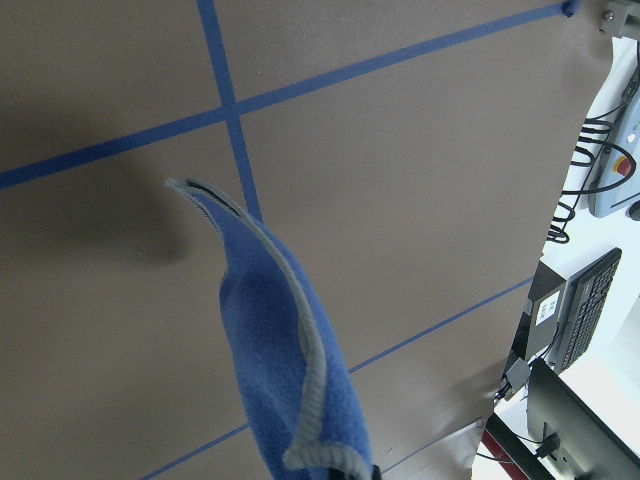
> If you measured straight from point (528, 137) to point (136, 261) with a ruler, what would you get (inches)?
16.3
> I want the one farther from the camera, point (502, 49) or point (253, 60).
point (502, 49)
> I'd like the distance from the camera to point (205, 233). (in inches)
14.7
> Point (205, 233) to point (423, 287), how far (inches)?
12.0
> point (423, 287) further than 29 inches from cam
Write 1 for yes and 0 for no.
0
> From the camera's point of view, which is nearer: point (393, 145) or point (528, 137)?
point (393, 145)
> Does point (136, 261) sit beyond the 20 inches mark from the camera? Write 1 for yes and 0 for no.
0
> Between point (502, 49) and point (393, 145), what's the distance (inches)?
5.0
